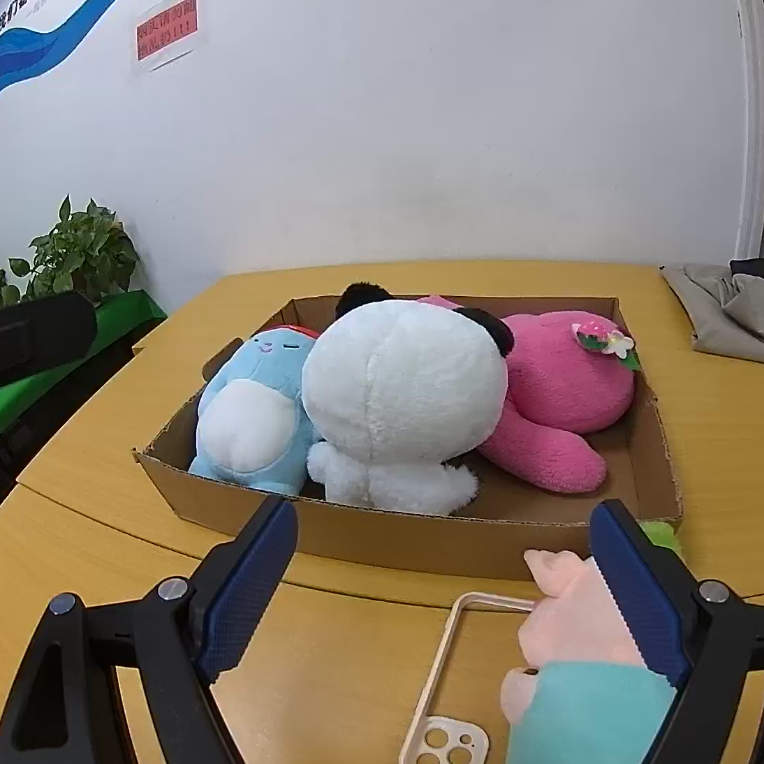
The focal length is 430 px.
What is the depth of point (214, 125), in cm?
81.6
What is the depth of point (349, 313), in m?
0.330
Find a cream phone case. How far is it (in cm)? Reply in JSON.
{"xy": [461, 688], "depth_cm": 23.5}
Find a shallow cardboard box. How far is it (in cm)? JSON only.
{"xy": [384, 538], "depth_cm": 29.1}
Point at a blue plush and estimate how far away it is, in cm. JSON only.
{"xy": [248, 412], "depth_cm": 34.4}
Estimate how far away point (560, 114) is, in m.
0.740
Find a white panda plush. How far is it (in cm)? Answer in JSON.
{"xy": [398, 401], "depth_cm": 28.5}
